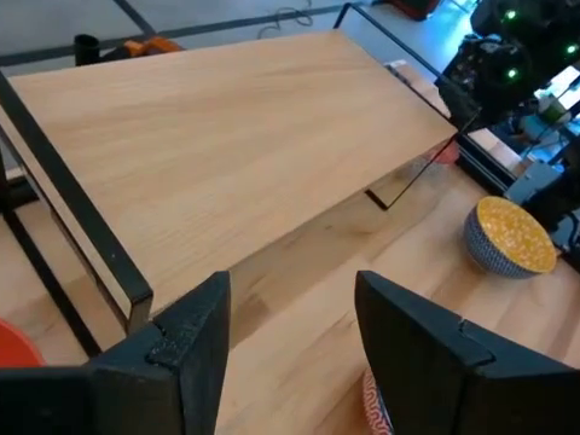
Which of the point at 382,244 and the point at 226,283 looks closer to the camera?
the point at 226,283

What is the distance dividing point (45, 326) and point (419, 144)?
0.393 metres

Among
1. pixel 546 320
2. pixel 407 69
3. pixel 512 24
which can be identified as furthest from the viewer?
pixel 407 69

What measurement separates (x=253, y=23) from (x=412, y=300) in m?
2.686

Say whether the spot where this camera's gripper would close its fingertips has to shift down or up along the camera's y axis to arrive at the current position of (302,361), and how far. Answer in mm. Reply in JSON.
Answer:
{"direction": "down", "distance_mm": 121}

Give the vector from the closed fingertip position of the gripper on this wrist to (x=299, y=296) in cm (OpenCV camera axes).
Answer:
(0.8, 6.6, 32.1)

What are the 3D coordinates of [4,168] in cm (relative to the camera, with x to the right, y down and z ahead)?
(-25.1, -4.3, 32.2)

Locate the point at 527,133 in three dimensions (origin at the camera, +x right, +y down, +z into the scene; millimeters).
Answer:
(1314, -466, 2278)

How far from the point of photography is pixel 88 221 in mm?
181

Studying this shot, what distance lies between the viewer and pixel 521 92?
1.722 ft

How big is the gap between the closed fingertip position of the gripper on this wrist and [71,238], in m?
0.159

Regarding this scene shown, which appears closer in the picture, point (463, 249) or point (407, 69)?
point (463, 249)

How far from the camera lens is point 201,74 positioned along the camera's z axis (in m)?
0.337

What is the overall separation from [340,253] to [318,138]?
0.611ft

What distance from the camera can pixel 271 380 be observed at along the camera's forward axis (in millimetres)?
361

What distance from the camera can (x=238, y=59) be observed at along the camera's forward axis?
1.222ft

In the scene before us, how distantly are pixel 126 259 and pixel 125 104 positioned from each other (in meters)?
0.155

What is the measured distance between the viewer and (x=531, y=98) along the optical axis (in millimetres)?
537

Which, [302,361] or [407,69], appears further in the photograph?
[407,69]

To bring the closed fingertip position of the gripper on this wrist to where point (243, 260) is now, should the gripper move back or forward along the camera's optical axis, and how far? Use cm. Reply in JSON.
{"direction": "forward", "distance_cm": 14.0}

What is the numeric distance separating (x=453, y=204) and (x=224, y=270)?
20.36 inches

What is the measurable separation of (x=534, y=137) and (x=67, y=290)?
253.5 centimetres

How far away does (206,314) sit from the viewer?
0.076 meters

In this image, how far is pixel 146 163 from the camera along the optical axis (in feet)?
0.851

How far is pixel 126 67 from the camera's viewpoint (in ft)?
0.998

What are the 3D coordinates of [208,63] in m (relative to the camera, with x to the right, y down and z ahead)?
(-0.074, -0.139, 0.350)

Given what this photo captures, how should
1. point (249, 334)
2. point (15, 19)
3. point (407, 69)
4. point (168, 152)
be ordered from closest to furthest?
1. point (168, 152)
2. point (249, 334)
3. point (407, 69)
4. point (15, 19)
